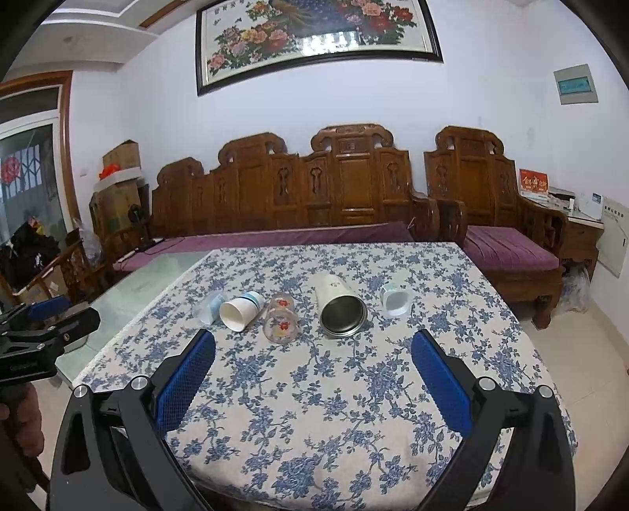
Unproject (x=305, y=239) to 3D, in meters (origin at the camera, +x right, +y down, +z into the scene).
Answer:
(-0.042, -0.137, 1.324)

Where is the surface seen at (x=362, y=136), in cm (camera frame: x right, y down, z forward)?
(31.0, -81.1, 134.9)

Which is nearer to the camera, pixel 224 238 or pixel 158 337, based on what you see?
pixel 158 337

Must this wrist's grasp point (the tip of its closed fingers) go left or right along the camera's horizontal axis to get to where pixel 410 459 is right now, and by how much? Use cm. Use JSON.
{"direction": "right", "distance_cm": 12.0}

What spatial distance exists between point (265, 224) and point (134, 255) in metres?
1.073

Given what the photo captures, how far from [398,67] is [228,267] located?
158.8 centimetres

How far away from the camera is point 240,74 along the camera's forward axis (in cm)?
131.2

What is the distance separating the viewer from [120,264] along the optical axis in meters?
1.355

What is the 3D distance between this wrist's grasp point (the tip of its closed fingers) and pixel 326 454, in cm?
23.3

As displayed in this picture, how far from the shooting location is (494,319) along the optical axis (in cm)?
40.7

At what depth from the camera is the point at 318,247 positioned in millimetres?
883

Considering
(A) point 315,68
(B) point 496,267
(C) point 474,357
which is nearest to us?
(C) point 474,357

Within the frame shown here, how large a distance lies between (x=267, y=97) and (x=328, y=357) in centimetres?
169.1

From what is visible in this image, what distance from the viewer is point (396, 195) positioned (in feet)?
4.573

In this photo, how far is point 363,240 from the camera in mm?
1215

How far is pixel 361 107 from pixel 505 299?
4.536 ft

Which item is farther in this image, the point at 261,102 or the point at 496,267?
the point at 261,102

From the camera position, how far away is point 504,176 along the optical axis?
1.157m

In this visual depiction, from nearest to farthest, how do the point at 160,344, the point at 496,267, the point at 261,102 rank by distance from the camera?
the point at 160,344 → the point at 496,267 → the point at 261,102

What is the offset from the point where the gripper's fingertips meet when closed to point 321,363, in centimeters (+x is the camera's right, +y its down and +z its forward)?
(1.3, 13.3, 26.4)

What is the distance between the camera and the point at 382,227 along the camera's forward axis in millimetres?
1367

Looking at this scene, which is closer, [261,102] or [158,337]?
[158,337]

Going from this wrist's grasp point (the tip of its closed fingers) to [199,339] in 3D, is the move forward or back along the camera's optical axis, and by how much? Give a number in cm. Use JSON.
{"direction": "back", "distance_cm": 2.9}

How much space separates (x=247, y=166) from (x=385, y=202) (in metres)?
0.972

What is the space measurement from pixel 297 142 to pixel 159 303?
4.334ft

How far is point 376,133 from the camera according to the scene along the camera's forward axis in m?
1.327

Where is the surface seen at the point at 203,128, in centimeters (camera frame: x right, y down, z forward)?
(-86.7, -107.6, 154.8)
